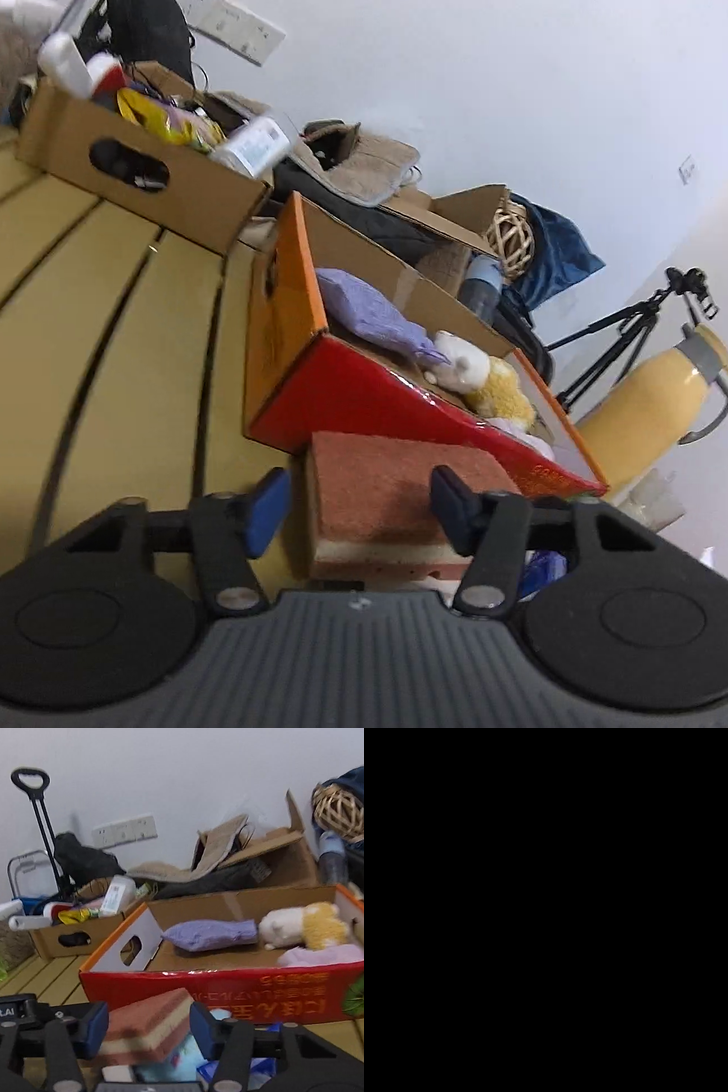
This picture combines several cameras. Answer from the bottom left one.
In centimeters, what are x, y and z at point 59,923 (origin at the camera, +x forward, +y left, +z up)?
(49.2, 23.6, -2.3)

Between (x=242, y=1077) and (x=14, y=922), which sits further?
(x=14, y=922)

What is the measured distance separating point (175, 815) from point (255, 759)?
14.21 inches

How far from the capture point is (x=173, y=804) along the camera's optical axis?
94.1 cm

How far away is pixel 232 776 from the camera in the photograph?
0.869 m

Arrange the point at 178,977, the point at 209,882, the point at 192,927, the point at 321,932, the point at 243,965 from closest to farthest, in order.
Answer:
the point at 178,977 → the point at 321,932 → the point at 243,965 → the point at 192,927 → the point at 209,882

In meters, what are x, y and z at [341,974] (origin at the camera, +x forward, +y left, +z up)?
(0.196, -0.136, -0.049)

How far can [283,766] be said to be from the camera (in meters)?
0.820

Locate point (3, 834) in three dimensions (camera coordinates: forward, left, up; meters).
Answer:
(1.064, 0.821, 0.388)

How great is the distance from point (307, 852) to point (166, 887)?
32.7 centimetres

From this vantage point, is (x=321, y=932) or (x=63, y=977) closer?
(x=321, y=932)

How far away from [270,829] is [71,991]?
0.754 metres

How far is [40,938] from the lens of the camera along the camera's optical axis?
0.476 m

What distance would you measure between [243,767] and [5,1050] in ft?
3.270

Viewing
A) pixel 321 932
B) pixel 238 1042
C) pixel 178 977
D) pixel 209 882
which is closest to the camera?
pixel 238 1042

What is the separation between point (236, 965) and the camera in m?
0.350

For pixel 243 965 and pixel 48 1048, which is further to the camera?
pixel 243 965

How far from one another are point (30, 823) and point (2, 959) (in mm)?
828

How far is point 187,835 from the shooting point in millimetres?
972

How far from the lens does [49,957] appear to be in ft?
1.611

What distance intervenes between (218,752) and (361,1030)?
92.7cm

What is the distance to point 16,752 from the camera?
0.921m

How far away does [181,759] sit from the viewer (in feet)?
2.873
